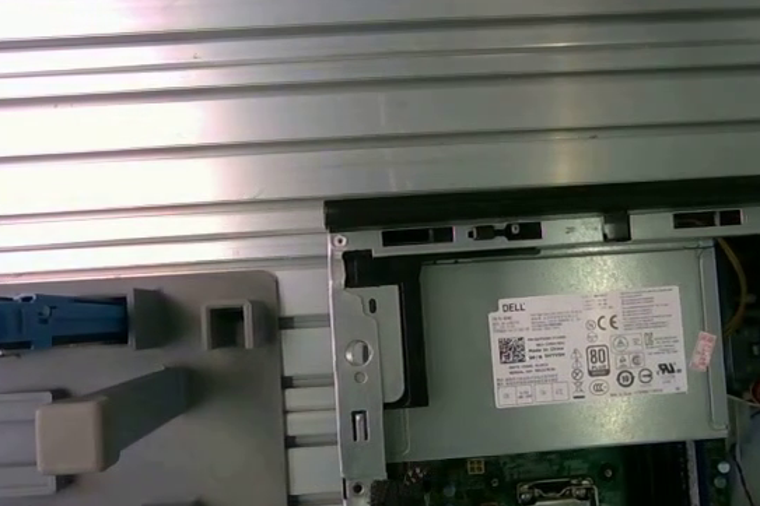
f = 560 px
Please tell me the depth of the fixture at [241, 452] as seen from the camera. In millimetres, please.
The depth is 364 millimetres.

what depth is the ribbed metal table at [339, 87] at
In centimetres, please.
37.8 centimetres.

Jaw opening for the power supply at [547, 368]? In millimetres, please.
I'd put it at 77 millimetres.

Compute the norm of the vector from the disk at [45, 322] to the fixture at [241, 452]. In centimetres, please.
~16.3 centimetres

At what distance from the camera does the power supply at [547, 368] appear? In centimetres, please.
Close to 21.6 centimetres.

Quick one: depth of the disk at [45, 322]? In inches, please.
Depth: 9.6 inches.

